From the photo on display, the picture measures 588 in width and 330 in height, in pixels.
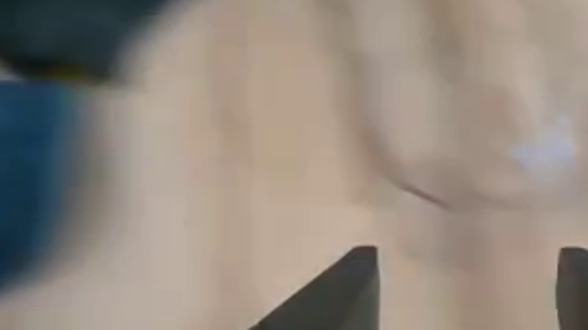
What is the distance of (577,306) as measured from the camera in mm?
90

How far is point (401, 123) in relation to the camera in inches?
15.72

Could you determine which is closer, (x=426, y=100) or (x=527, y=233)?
(x=527, y=233)

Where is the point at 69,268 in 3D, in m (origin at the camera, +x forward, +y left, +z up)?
(0.378, 0.123, -0.058)

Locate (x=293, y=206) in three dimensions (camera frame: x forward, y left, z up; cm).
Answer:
(38.1, -0.1, -2.5)

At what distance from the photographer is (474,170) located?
37.9 cm

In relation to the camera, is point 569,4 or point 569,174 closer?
point 569,174

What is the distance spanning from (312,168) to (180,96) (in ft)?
0.332

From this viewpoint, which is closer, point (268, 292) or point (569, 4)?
point (268, 292)

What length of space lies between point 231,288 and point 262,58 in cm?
15.9

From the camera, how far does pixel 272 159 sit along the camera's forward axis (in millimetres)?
396

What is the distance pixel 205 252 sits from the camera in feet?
1.226

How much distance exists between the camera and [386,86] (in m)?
0.412

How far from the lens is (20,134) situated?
368 mm

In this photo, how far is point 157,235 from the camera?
38.2cm

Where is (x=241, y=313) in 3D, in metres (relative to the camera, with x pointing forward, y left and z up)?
(0.355, 0.027, -0.083)

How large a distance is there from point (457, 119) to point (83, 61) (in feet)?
0.768

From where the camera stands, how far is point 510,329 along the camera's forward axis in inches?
13.14

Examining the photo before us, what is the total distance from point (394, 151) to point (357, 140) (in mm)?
24

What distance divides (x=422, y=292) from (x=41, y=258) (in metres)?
0.210

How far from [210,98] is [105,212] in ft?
0.313
